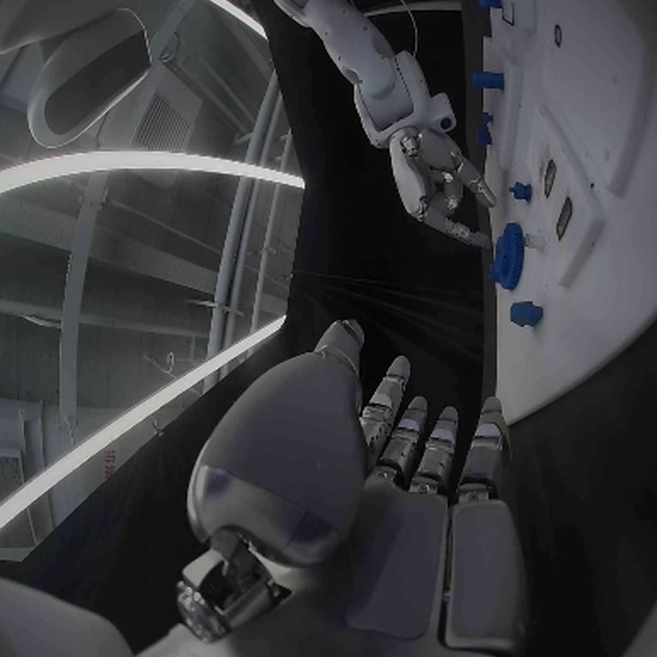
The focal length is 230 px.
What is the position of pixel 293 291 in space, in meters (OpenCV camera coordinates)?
(-0.234, -0.197, 1.517)

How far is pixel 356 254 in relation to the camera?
4.434 ft

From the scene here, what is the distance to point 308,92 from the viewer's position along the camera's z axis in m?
1.159

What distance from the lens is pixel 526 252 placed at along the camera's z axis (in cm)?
16.6

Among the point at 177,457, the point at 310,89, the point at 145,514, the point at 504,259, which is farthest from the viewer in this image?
the point at 310,89

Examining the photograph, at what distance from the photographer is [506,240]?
188mm

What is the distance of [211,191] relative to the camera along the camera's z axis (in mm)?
2207

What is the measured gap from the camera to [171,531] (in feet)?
1.564

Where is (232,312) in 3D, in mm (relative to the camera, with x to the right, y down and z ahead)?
(-1028, -143, 2330)

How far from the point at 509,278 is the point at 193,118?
2.910 meters

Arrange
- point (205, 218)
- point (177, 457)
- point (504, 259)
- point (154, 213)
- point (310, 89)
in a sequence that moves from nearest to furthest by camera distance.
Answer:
point (504, 259), point (177, 457), point (310, 89), point (154, 213), point (205, 218)

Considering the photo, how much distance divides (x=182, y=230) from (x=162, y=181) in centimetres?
45.4

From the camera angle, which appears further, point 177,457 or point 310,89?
point 310,89

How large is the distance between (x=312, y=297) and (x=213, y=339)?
4.463 ft

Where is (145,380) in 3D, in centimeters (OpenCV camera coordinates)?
(-191.2, 42.3, 192.5)

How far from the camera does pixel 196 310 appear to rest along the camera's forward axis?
231.5cm

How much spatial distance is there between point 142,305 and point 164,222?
0.668m

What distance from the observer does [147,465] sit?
63.4 centimetres

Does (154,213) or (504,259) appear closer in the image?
(504,259)

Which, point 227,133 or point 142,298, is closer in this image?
point 142,298

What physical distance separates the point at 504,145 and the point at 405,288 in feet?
3.102

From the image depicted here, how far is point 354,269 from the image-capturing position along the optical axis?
52.64 inches

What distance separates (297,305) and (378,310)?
595mm
